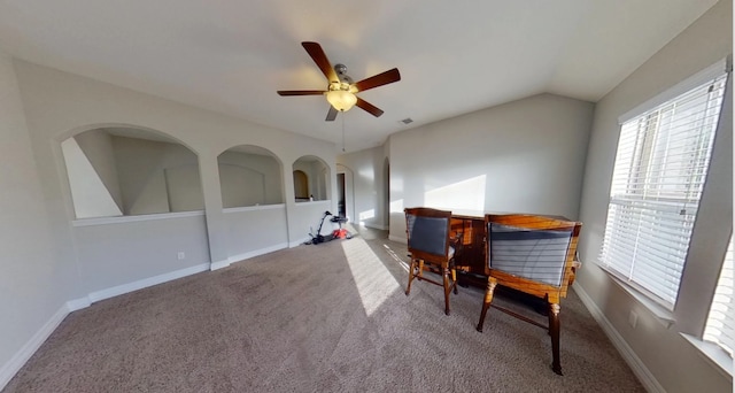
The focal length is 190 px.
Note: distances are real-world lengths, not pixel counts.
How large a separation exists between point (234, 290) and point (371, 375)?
6.74 feet

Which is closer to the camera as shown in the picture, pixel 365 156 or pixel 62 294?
pixel 62 294

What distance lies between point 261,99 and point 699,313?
4077mm

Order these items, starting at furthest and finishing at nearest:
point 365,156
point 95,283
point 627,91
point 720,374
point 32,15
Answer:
point 365,156
point 95,283
point 627,91
point 32,15
point 720,374

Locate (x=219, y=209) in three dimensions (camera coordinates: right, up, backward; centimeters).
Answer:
(-237, -21, -310)

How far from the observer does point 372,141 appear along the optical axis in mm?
5035

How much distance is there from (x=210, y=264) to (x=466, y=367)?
363 centimetres

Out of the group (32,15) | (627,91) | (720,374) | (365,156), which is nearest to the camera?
(720,374)

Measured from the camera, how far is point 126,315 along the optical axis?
2008 millimetres

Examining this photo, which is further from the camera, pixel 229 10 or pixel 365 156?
pixel 365 156

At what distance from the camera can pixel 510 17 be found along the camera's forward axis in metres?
1.45

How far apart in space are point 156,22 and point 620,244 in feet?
13.6

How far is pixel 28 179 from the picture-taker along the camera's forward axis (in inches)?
69.7

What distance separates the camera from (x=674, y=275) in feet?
3.96

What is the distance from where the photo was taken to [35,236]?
5.82 feet

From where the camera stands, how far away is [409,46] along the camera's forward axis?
5.68 feet

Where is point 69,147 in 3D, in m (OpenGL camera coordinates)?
(-4.66, 0.76, -3.02)

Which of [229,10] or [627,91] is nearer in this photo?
[229,10]

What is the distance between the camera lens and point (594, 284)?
1.99 meters

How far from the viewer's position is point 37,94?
1.88 m

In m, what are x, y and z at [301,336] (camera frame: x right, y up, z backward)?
(-0.59, -1.24, -1.71)

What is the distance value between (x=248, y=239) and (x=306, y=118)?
7.95 ft

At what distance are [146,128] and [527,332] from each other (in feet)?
15.6
